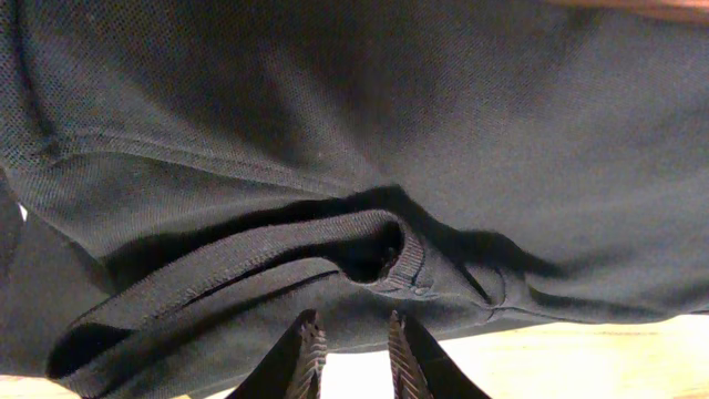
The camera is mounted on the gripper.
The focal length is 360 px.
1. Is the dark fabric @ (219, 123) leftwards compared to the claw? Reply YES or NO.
YES
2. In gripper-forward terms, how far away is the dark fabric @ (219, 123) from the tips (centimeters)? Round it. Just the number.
4
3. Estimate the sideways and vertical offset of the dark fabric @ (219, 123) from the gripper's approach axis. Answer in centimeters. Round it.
4 left / 4 up
